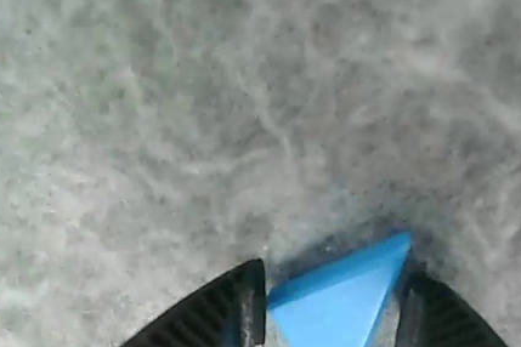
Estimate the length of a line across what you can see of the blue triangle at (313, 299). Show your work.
Actual size ≈ 2.2 cm
Opposite edges: (279, 285), (375, 326)
Size in the image = √((375 - 279)² + (326 - 285)²) = 104 px
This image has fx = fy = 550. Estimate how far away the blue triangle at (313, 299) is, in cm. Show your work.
Depth = focal length · actual size / size in the image = 550 · 2.2 / 104 = 11.6 cm
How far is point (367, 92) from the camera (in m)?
0.105
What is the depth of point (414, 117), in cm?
10.6
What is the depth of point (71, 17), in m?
0.108
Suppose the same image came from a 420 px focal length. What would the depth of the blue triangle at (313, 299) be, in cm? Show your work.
Depth = focal length · actual size / size in the image = 420 · 2.2 / 104 = 8.9 cm
